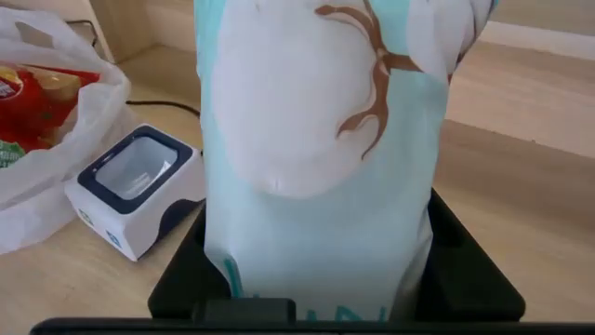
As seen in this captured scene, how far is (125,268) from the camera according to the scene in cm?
27.2

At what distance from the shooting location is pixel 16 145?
12.24 inches

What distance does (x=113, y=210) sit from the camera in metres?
0.250

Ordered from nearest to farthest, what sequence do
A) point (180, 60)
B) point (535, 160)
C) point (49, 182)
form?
point (49, 182) → point (535, 160) → point (180, 60)

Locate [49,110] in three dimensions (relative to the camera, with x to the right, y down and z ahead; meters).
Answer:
(-0.300, -0.069, 0.362)

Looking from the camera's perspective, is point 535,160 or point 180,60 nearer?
point 535,160

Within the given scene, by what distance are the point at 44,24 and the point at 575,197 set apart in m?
0.694

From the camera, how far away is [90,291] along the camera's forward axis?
0.256 metres

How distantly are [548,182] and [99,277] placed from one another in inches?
19.90

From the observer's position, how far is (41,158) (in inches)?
10.38

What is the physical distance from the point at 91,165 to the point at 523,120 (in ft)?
1.583

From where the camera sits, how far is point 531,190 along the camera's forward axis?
365mm

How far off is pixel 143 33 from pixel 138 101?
197mm

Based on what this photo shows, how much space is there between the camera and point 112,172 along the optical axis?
0.276 metres

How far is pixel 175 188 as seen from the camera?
0.908 ft

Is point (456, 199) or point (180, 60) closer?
point (456, 199)

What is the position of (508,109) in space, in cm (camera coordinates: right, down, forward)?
(25.9, -7.1, 36.7)

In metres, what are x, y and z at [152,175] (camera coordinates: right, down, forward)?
(-0.129, 0.007, 0.270)

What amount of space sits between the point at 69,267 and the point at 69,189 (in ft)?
0.233

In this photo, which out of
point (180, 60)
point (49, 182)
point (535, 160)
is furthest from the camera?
point (180, 60)

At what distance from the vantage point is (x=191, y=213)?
1.030 feet

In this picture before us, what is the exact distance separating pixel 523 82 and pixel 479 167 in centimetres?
11.1
